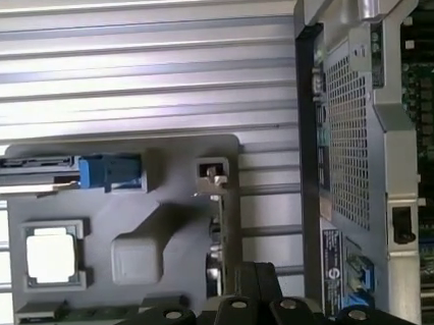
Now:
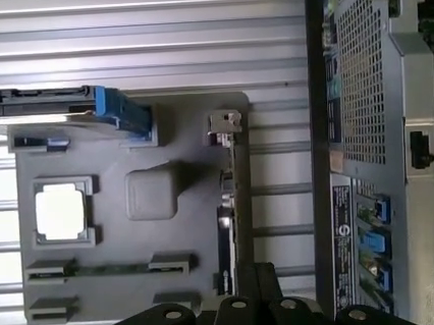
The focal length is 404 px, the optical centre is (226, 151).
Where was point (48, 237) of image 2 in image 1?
[39, 281]
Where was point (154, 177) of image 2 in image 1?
[139, 244]
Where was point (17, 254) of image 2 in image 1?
[9, 294]
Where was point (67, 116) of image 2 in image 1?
[52, 187]
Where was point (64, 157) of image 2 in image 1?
[55, 200]
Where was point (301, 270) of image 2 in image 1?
hidden
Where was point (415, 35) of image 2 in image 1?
[398, 106]
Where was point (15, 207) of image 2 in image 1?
[7, 248]
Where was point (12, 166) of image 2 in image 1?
[4, 207]
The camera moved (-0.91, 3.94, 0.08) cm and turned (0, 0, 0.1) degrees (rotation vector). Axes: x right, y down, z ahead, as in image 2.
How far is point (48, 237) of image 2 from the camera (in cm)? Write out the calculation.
Match in image 1: (39, 281)
Lens distortion: small
Without the rotation = (39, 281) rotated by (0, 0, -0.1) degrees = (39, 281)
Parallax in y = 281 - 237 = 44 px
Pixels from centre = 281 - 151 = 130 px
Depth = (focal length · move down - pixels from centre · move ahead) / parallax = (404 · 3.94 - 130 · 0.08) / 44 = (1591.76 - 10.4) / 44 = 1581.36 / 44 = 35.9 cm
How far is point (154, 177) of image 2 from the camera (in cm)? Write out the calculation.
Match in image 1: (139, 244)
Lens distortion: small
Without the rotation = (139, 244) rotated by (0, 0, -0.1) degrees = (139, 244)
Parallax in y = 244 - 177 = 67 px
Pixels from centre = 244 - 151 = 93 px
Depth = (focal length · move down - pixels from centre · move ahead) / parallax = (404 · 3.94 - 93 · 0.08) / 67 = (1591.76 - 7.44) / 67 = 1584.32 / 67 = 23.6 cm
